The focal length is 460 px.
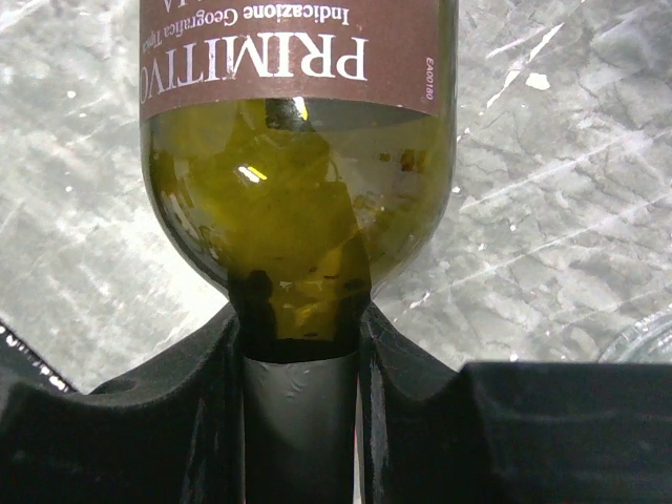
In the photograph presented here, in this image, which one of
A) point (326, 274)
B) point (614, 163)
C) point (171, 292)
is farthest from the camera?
point (171, 292)

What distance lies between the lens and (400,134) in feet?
0.325

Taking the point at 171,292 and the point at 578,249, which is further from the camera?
the point at 171,292

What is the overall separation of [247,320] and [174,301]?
120 millimetres

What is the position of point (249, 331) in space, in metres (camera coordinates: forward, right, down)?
(0.115, -0.022, 0.020)

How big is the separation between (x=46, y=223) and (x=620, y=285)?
0.267m

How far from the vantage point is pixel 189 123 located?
9.5cm

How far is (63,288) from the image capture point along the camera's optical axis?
0.225 metres

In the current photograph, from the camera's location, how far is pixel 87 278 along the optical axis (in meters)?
0.223

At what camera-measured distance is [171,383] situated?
0.246 feet

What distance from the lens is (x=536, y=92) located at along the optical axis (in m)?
0.187

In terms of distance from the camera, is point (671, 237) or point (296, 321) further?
point (671, 237)

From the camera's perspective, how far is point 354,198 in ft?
0.321

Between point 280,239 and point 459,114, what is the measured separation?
125 mm

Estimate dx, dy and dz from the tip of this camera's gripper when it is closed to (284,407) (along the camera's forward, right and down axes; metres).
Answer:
(-0.043, -0.003, 0.018)

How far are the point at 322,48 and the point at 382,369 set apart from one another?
2.45 inches

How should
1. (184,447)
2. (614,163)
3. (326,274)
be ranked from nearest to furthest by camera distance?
(184,447) < (326,274) < (614,163)

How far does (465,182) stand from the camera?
0.640ft

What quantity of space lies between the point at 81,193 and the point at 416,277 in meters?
0.165

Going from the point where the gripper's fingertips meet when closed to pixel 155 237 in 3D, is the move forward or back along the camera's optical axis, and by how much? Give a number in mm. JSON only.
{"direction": "forward", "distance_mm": 66}

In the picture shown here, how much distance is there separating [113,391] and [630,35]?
21.5 centimetres

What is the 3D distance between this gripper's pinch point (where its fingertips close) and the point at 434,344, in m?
0.082

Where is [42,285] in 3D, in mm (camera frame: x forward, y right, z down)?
(227, -149, 17)

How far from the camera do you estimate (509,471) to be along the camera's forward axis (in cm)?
3.4

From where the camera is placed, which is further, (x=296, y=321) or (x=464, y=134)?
(x=464, y=134)

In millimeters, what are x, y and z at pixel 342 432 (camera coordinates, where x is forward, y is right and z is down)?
(112, 2, 44)

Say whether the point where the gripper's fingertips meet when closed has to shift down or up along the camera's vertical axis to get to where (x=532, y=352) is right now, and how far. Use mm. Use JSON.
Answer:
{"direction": "down", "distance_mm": 26}
